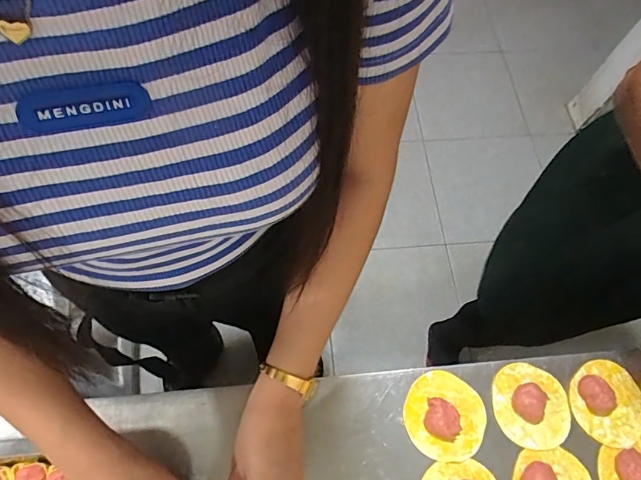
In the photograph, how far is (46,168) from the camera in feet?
0.61

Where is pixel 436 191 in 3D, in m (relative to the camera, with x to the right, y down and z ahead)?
(0.379, -0.160, 1.490)

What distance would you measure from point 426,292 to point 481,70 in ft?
3.02

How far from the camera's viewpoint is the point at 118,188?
0.659 ft

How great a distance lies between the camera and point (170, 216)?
8.50 inches

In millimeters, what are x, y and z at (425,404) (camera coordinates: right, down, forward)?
(110, 172, 474)

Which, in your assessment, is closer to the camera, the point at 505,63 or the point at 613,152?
the point at 613,152

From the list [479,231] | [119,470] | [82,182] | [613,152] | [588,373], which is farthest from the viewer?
[479,231]

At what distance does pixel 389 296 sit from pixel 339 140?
3.920 ft

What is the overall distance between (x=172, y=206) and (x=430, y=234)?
1293 mm

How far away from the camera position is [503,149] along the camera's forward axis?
4.968 feet

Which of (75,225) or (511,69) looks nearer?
(75,225)

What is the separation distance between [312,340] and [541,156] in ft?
5.50

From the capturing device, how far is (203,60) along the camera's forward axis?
7.06 inches

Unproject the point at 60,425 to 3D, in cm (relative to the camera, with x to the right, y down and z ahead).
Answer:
(-19.3, 13.8, 33.8)

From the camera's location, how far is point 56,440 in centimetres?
33.8

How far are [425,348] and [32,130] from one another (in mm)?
1216

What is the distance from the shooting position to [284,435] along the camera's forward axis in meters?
0.39

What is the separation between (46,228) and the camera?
202 mm

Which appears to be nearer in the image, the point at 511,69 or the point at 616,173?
the point at 616,173

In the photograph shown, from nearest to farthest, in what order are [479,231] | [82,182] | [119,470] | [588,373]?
[82,182]
[119,470]
[588,373]
[479,231]

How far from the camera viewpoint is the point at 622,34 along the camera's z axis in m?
1.53

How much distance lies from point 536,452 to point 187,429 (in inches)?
13.89
